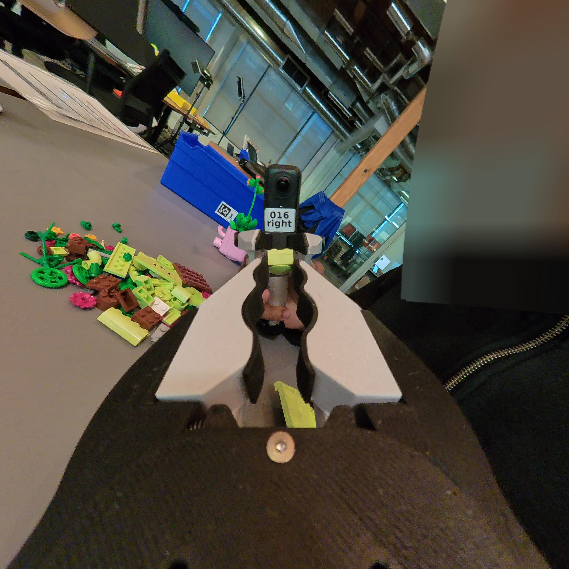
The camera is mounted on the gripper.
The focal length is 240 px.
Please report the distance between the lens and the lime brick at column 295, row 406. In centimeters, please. Approx. 20 centimeters
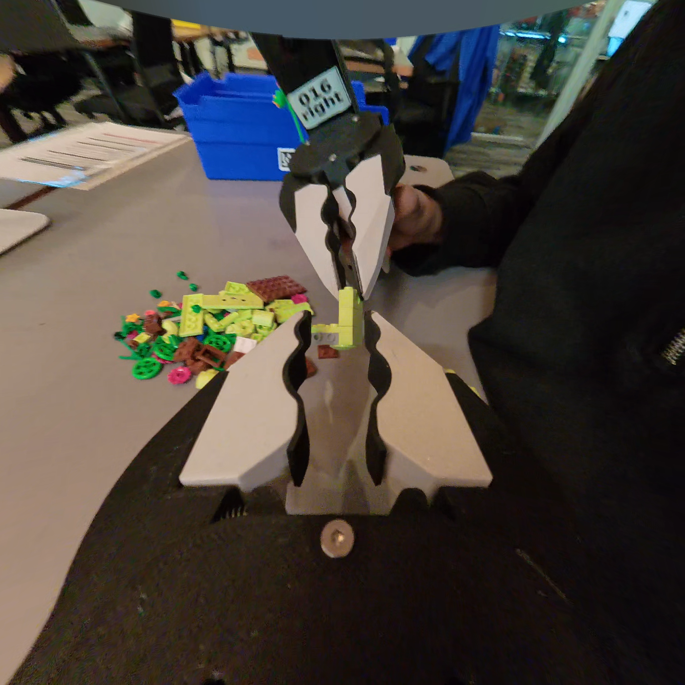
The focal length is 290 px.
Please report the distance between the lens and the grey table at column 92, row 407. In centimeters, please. Approx. 19 centimeters
